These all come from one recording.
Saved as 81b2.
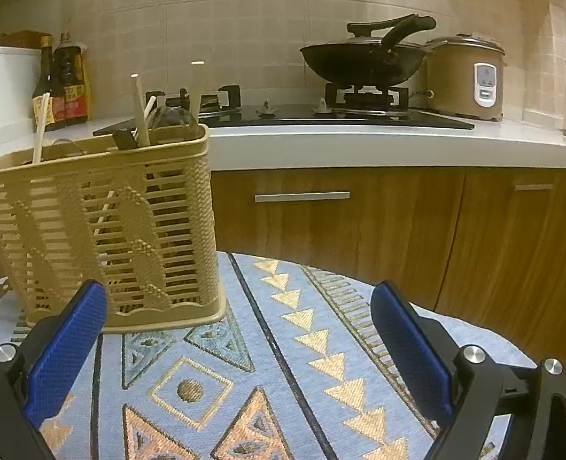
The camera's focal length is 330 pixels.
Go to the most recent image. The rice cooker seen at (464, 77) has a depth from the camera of 29.7 inches.
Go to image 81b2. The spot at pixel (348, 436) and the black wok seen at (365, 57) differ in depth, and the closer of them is the spot at pixel (348, 436).
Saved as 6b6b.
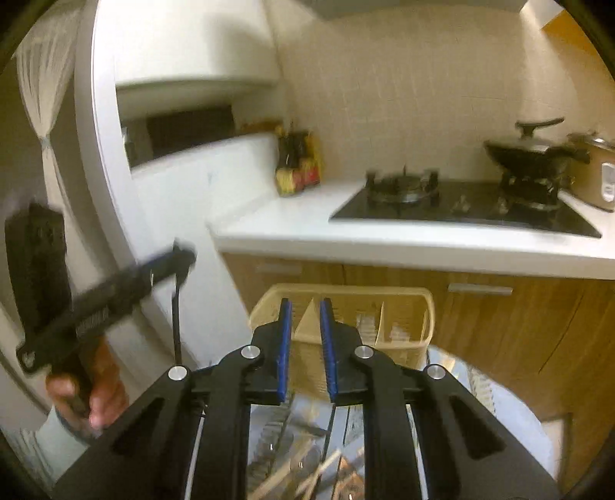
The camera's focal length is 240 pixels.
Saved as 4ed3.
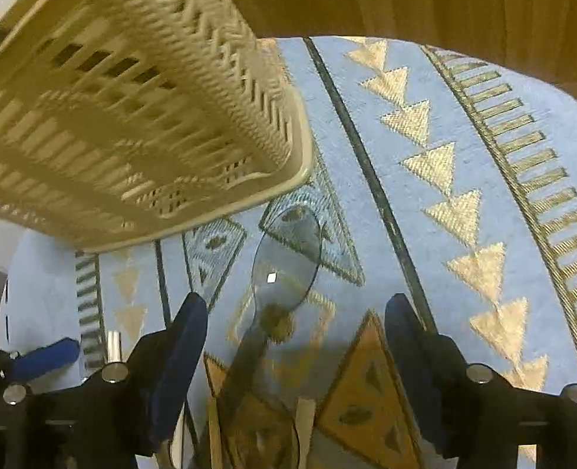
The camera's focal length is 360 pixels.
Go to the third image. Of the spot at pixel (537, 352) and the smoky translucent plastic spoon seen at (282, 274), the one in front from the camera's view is the spot at pixel (537, 352).
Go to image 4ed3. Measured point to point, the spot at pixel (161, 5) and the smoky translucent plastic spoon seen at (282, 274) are 5.2 inches apart.
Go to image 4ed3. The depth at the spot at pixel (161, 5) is 3.3 inches.
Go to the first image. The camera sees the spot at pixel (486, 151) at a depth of 18.8 inches.
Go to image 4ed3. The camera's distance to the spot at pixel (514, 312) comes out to 5.1 inches.
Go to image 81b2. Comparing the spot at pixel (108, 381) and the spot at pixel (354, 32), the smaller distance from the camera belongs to the spot at pixel (108, 381).
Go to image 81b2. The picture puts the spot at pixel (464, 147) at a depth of 18.5 inches.
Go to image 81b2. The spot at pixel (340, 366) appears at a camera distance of 8.5 inches.
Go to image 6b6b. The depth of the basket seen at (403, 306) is 9.0 inches.
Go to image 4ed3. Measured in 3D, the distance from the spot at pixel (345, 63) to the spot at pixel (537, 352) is 7.3 inches.
